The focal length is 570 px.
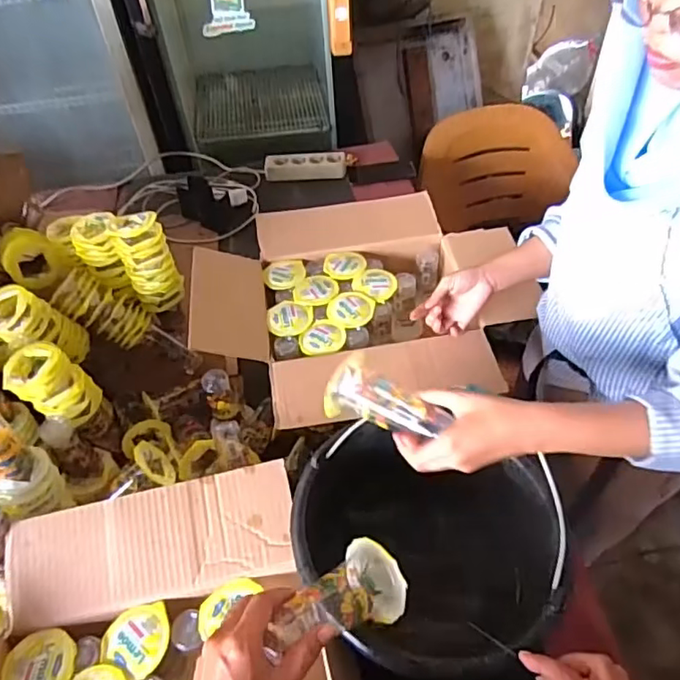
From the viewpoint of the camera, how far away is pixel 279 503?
0.670m

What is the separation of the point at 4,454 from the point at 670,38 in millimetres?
797

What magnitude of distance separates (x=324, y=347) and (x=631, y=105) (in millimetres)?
509

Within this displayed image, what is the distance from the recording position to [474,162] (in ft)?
5.147

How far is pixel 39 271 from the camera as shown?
968 millimetres

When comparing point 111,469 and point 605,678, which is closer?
point 605,678

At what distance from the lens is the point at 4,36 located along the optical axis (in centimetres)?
131.6

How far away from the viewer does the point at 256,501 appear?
66.9 centimetres

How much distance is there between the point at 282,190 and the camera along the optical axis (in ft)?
4.596

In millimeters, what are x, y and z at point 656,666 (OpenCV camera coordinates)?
(739, 763, 1321)

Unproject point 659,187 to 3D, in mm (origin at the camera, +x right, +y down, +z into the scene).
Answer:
(337, -161, 597)

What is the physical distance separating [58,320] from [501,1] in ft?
6.230

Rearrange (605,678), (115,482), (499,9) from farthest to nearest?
(499,9), (115,482), (605,678)

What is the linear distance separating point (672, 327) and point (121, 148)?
1476mm

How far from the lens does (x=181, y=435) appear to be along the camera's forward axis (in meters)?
0.904

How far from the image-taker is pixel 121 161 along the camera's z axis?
63.44 inches

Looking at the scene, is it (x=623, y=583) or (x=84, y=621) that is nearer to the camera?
(x=84, y=621)

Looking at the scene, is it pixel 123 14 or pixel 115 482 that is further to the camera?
pixel 123 14

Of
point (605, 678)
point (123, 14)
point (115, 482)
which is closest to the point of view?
point (605, 678)

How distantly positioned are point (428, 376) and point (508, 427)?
277mm

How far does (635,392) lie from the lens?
2.302 feet

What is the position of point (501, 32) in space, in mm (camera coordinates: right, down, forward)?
(589, -1122, 2063)

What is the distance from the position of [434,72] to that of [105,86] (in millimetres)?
1032
